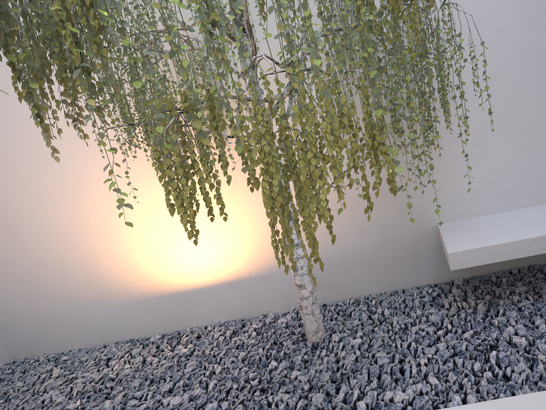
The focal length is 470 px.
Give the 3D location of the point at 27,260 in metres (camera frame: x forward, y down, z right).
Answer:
(3.77, 0.40, -1.61)

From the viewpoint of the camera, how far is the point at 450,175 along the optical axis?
9.58ft

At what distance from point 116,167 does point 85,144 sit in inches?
9.1

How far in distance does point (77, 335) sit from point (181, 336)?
2.66 ft

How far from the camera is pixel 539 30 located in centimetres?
263

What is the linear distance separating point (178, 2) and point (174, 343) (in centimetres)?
234

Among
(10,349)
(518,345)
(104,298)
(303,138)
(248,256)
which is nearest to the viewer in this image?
(303,138)

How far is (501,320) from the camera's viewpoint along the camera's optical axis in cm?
227

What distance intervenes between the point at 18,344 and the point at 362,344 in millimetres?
2664

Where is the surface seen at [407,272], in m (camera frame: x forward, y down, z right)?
(3.11, 0.46, 0.91)

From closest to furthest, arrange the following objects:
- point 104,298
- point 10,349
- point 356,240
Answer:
1. point 356,240
2. point 104,298
3. point 10,349

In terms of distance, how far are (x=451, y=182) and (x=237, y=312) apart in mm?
1747

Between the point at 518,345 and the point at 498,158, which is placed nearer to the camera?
the point at 518,345

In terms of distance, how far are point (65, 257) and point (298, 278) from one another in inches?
71.4

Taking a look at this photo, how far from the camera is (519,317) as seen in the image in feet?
7.34

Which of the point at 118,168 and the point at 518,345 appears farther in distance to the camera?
the point at 118,168

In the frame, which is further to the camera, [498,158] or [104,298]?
[104,298]

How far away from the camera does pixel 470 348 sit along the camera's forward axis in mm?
2090

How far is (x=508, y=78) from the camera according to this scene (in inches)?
107

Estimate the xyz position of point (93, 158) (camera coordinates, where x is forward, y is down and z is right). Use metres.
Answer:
(3.50, -0.29, -1.13)

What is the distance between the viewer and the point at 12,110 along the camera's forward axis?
11.7 feet

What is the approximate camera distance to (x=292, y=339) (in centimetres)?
286

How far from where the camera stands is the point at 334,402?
2.04 metres
